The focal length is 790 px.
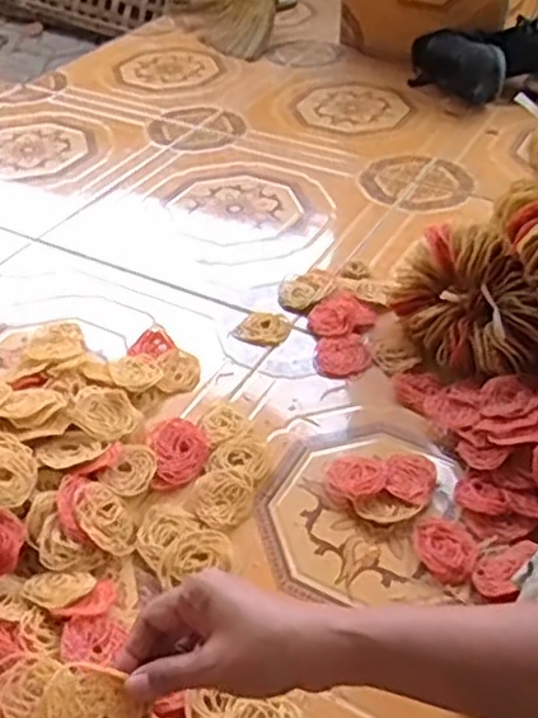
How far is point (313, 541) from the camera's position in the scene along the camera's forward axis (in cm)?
69.9

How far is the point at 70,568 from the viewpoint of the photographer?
661 mm

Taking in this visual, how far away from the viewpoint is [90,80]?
1.528 meters

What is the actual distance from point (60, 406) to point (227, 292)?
0.304 metres

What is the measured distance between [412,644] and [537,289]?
0.448 metres

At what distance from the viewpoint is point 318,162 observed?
1242mm

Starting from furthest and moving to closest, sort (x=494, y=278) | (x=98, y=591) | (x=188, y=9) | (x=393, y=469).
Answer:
1. (x=188, y=9)
2. (x=494, y=278)
3. (x=393, y=469)
4. (x=98, y=591)

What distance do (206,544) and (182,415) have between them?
161 mm

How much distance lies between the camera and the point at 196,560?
672 millimetres

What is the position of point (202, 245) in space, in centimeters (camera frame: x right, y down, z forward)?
(-9.0, -15.7, 107.3)

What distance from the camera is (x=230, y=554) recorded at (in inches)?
26.84

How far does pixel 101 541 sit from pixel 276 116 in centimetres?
93.2

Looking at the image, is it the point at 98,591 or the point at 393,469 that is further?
the point at 393,469

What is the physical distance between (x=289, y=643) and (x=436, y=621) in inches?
3.18

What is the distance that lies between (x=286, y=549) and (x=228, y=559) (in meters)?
0.052

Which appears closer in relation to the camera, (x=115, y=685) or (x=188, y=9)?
(x=115, y=685)

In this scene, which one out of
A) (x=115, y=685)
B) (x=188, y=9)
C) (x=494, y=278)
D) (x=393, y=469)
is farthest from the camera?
(x=188, y=9)

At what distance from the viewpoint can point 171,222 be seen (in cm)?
110.9

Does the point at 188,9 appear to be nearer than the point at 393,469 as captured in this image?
No

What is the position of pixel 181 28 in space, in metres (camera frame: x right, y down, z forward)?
(-0.195, -0.734, 1.722)

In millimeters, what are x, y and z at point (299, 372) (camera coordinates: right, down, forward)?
(33, 14, 858)

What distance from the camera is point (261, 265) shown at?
103.7cm

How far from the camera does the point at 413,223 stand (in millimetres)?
1075
